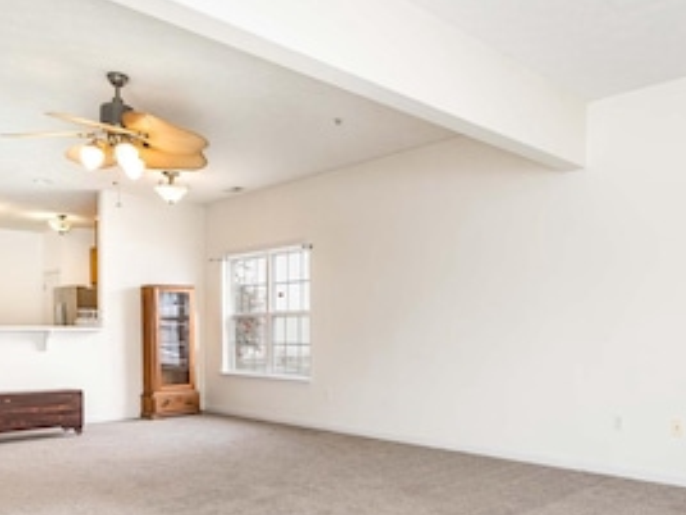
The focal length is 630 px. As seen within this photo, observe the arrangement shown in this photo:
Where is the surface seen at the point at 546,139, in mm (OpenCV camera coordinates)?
(1396, -768, 4240)

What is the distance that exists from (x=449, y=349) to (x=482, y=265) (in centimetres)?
82

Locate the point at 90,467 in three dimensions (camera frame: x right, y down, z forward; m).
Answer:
(-1.94, 1.69, 5.07)

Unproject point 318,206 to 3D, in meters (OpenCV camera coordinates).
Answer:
(-0.21, -0.50, 7.08)

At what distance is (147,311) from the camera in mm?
7952

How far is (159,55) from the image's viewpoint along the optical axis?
4115 millimetres

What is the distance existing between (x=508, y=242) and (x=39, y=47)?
3.43 m

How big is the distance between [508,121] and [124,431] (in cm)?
522

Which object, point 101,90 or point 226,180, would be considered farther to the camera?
point 226,180

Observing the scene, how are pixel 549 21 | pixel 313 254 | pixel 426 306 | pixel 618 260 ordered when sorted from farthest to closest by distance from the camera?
1. pixel 313 254
2. pixel 426 306
3. pixel 618 260
4. pixel 549 21

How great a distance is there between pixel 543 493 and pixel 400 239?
2912mm

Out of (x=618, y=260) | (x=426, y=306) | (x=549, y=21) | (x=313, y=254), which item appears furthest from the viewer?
(x=313, y=254)

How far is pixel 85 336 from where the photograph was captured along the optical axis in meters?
7.83

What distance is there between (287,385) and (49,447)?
7.96 feet

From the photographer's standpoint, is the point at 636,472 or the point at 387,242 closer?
the point at 636,472

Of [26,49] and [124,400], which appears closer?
[26,49]

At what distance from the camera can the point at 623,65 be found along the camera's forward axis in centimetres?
400

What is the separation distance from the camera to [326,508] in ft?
12.0

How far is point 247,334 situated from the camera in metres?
8.16

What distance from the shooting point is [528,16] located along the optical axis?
350cm

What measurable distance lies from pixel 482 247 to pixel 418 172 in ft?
3.49

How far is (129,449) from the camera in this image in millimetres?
5820

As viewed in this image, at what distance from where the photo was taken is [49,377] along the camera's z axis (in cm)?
757
